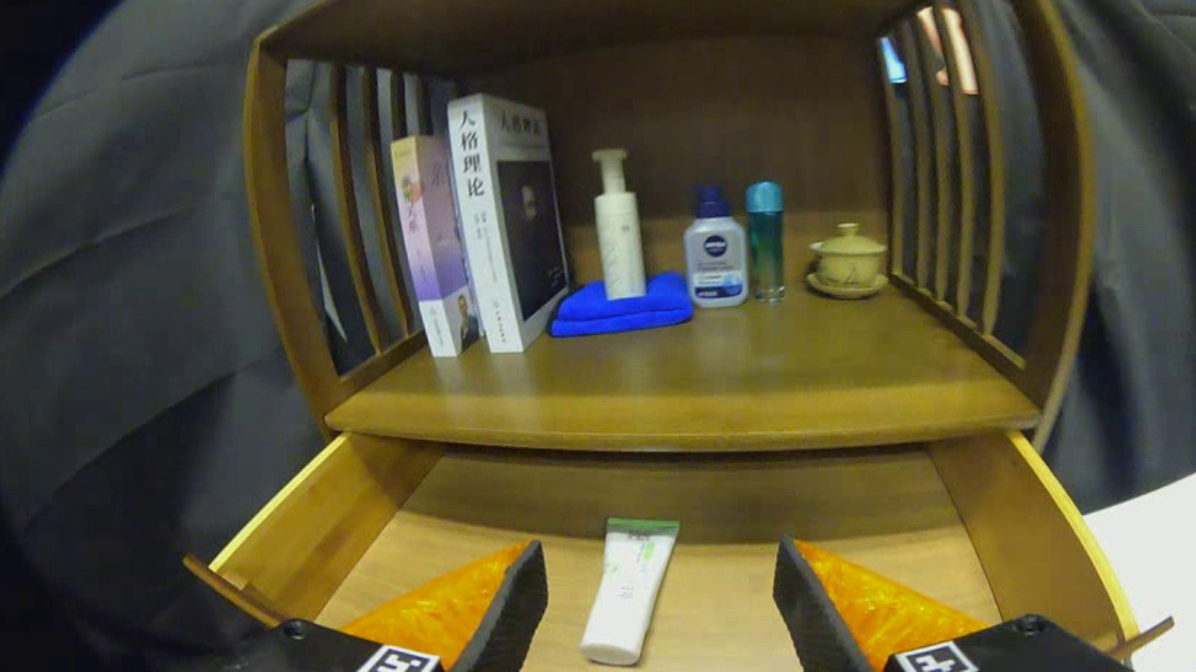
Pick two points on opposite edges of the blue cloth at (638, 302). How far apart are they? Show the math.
Actual span ≈ 12.4 cm
Endpoints: (557, 313), (686, 296)
Span in the image = √((686 − 557)² + (313 − 296)²) = 130 px
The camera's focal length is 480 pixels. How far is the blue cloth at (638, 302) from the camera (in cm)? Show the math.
Distance from the camera = focal length × actual span / span in the image = 480 × 12.4 / 130 = 45.8 cm
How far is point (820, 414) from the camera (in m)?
0.27
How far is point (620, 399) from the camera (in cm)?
31.3
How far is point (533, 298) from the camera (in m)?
0.44
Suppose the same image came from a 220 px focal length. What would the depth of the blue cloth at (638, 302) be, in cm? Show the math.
Distance from the camera = focal length × actual span / span in the image = 220 × 12.4 / 130 = 21.0 cm
